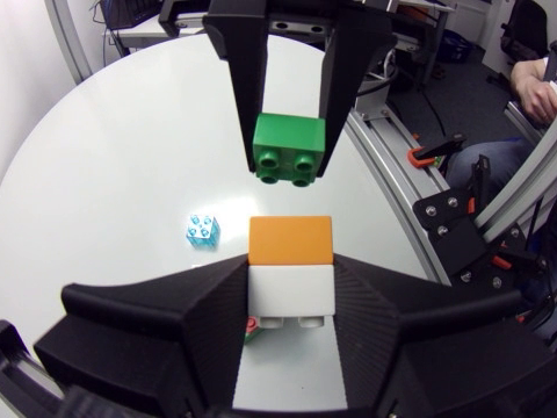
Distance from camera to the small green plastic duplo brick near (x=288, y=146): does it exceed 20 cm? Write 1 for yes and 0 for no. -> 0
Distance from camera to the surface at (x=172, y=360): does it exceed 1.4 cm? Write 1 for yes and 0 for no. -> 1
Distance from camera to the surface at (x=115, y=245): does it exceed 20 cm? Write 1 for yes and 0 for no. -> 1
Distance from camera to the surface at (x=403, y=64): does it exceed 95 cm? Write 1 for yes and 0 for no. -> 1
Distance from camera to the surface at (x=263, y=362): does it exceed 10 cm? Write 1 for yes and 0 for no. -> 1
